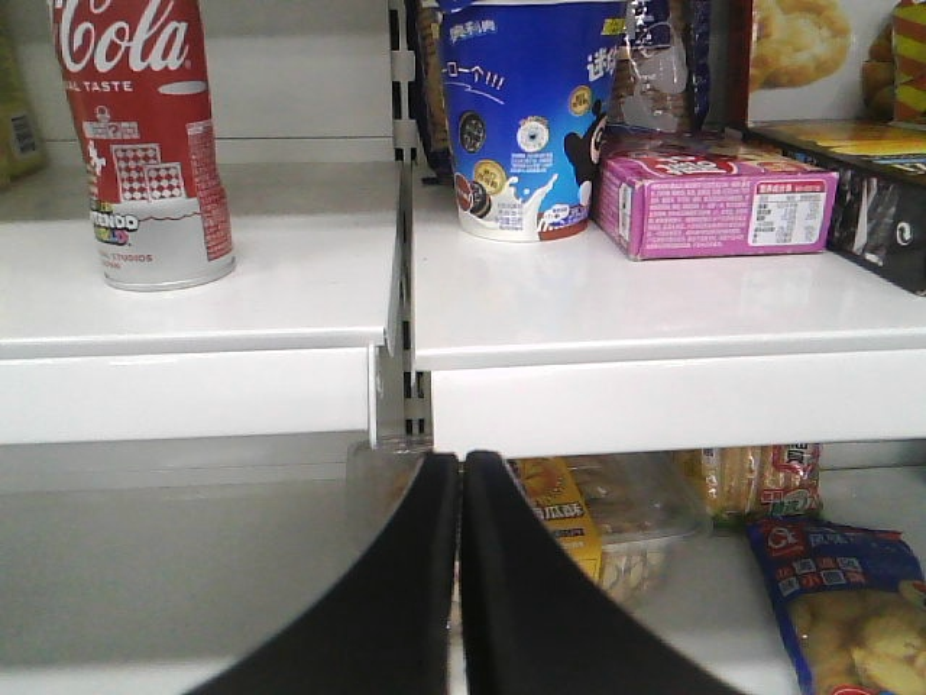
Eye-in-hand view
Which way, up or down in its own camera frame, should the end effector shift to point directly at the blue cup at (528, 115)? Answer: up
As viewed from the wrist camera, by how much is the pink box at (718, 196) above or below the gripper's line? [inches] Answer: up by 0.6 inches
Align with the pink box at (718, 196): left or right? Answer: right
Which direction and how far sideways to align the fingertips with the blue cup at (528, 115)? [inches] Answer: right by 1.2 inches
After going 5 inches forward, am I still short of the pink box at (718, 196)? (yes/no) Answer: yes
